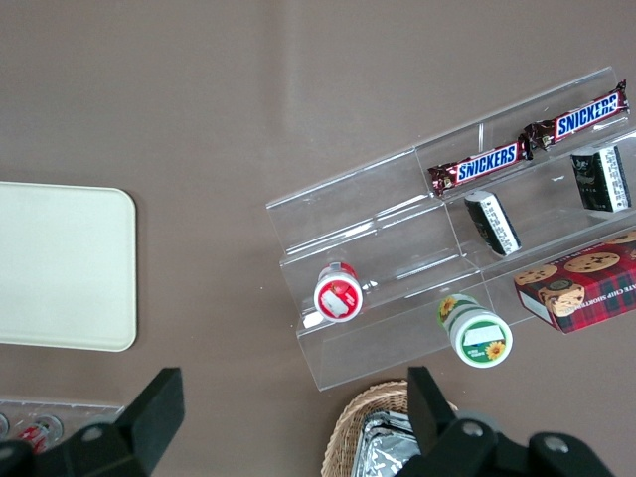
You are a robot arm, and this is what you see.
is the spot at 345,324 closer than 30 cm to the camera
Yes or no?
no
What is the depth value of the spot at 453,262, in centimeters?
roughly 57.4 cm
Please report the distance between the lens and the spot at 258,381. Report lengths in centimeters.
roughly 62.3 cm
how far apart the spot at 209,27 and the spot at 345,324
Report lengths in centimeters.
roughly 46.1 cm
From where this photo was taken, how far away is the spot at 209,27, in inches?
roughly 21.6 in
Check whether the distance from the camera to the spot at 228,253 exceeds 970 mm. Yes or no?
no
